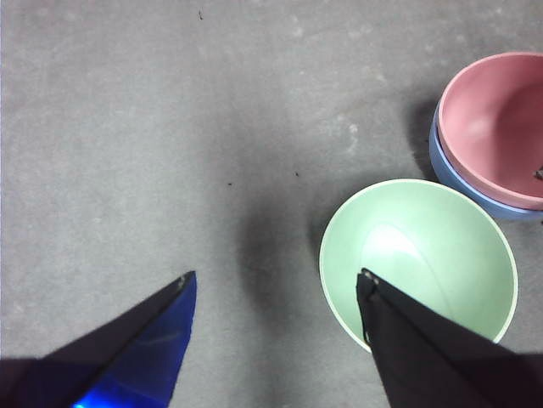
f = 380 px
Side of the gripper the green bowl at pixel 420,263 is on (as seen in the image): right
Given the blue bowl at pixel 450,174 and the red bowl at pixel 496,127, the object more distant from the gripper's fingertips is the red bowl.
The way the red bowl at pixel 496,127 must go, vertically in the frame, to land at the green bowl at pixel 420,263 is down.
